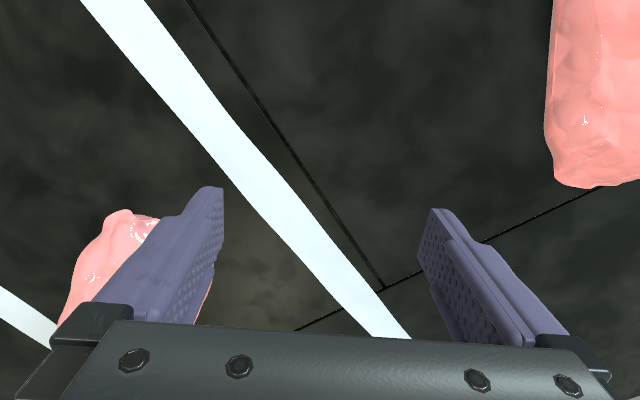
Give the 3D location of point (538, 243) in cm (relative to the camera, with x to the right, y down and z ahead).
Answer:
(16.8, 3.3, 24.7)

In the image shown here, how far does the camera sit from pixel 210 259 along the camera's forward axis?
0.130 m

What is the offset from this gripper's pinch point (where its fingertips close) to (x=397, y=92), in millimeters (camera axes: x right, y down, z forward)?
(45, -77, 43)

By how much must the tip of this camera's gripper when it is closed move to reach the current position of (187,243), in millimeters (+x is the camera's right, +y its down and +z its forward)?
(-45, 3, -50)

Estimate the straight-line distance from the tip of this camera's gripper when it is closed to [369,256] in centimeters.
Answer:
10.8

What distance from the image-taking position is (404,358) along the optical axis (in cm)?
6.2

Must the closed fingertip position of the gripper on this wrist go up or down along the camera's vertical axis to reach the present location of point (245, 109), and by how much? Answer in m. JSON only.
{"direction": "up", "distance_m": 0.067}

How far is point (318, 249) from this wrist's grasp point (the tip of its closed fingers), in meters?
0.096

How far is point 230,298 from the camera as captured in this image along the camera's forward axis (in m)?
0.266

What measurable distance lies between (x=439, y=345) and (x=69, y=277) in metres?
0.292

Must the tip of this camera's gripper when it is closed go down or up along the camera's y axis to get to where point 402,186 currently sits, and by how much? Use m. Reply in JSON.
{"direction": "up", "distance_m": 0.021}

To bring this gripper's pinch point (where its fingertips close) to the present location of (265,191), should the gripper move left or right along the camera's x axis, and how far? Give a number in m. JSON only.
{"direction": "left", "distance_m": 0.040}

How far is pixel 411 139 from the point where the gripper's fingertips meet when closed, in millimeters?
95

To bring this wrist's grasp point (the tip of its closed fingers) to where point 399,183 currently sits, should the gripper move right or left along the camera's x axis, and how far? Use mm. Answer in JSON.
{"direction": "right", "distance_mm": 52}

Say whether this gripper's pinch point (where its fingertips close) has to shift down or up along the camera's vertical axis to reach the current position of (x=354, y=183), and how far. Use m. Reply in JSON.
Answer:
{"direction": "up", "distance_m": 0.023}

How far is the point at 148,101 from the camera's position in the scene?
19.6 cm

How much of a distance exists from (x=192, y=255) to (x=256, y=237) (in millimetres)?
140

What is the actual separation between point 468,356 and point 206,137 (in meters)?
0.189

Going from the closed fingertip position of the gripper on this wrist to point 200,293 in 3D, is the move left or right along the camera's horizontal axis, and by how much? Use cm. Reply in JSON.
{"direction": "left", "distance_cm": 4.6}

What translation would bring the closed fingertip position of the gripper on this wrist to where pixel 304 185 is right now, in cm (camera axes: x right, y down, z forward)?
(-1.3, -2.1, 6.9)
